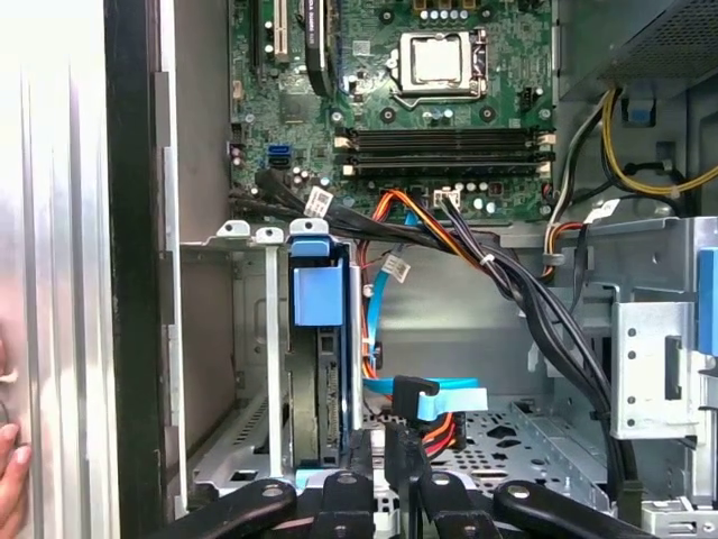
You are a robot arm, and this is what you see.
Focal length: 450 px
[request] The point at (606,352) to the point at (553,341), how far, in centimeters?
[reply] Approximately 14 cm
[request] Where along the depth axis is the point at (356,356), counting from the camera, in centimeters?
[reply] Approximately 21 cm
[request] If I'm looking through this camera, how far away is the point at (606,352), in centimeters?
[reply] Approximately 34 cm
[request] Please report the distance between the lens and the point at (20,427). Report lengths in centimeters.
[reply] Approximately 37 cm
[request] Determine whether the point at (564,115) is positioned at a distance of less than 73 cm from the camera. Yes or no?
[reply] Yes
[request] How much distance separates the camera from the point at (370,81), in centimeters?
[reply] Approximately 34 cm
